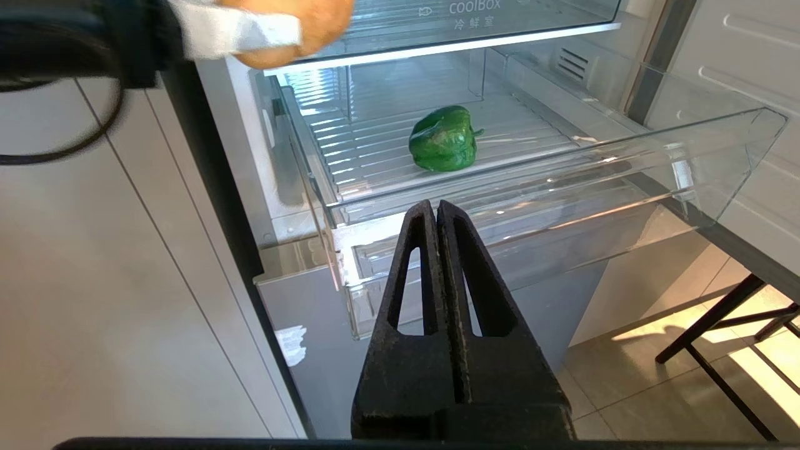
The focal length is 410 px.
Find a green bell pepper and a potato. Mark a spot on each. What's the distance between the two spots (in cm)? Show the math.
Green bell pepper: pixel (442, 138), depth ~ 50.5 cm
Potato: pixel (324, 24), depth ~ 25.2 cm
Difference across the image ~ 10.3 cm
Depth difference = 50.5 - 25.2 = 25.3 cm
Straight-line distance = sqrt(difference across the image**2 + depth difference**2) = sqrt(10.3**2 + 25.3**2) = 27.3 cm
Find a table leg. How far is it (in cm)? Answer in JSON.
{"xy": [717, 315], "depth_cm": 105.6}
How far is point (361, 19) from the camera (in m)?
0.445
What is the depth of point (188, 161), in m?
0.463
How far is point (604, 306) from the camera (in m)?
1.085
